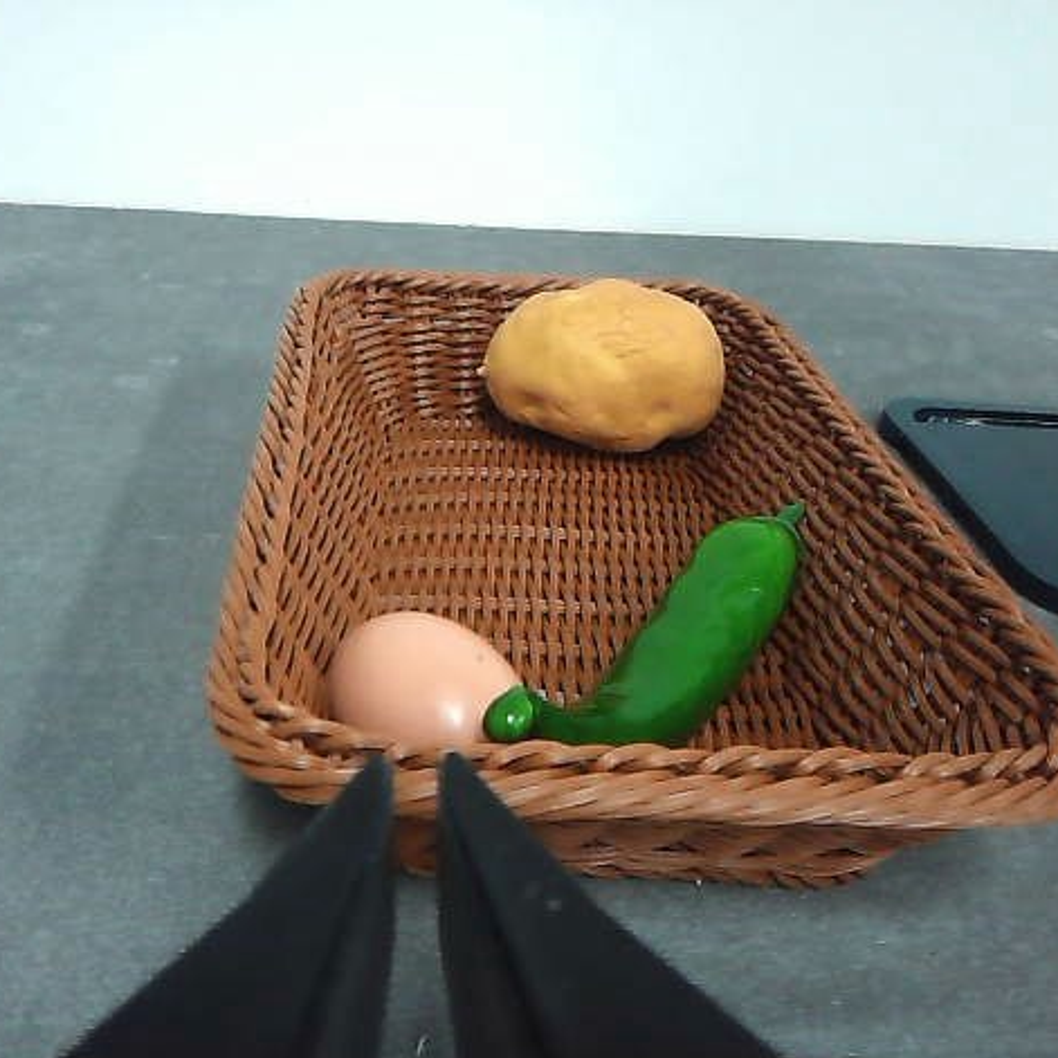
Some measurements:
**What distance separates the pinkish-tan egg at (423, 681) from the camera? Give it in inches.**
9.5 inches.

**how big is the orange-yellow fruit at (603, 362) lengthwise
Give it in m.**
0.092 metres.

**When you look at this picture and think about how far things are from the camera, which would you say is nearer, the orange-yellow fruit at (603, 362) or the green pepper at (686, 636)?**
The green pepper.

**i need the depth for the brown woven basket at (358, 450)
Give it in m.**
0.384 metres.

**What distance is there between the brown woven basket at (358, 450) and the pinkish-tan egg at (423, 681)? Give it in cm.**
16.0 centimetres.

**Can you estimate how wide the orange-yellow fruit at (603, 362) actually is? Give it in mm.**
65 millimetres.

